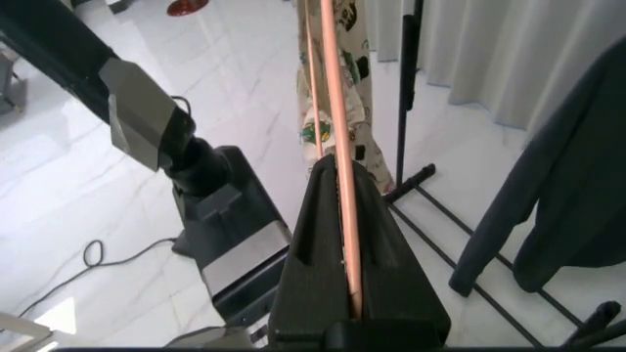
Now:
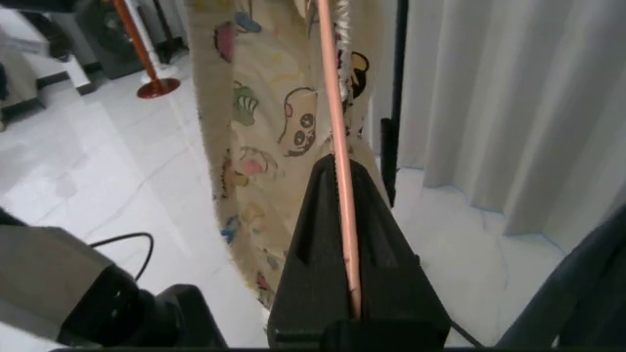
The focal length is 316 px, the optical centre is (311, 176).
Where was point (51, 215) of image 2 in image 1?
[102, 125]
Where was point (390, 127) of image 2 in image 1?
[412, 22]
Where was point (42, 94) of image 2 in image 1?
[78, 12]
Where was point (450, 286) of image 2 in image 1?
[461, 192]
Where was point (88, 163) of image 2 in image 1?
hidden
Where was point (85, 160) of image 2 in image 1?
hidden
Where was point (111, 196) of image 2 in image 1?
hidden
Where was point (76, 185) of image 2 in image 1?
hidden
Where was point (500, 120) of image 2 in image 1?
[534, 29]
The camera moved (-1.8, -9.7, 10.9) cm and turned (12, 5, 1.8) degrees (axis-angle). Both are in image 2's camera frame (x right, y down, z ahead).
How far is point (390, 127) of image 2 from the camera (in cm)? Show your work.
Match in image 1: (412, 22)
Lens distortion: small
Without the rotation = (412, 22) rotated by (-12, -5, -1.8) degrees = (373, 97)
Parallax in y = 97 - 127 = -30 px
Pixels from centre = 97 - 176 = -79 px
Depth = (focal length * move down - pixels from centre * move ahead) / parallax = (316 * (-9.7) - (-79) * 10.9) / (-30) = (-3065.2 - (-861.1)) / (-30) = -2204.1 / (-30) = 73.5 cm
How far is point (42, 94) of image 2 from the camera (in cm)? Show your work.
Match in image 1: (78, 12)
Lens distortion: small
Without the rotation = (78, 12) rotated by (-12, -5, -1.8) degrees = (50, 88)
Parallax in x = 50 - 42 = 8 px, too small to triangulate
Depth: about 331.1 cm
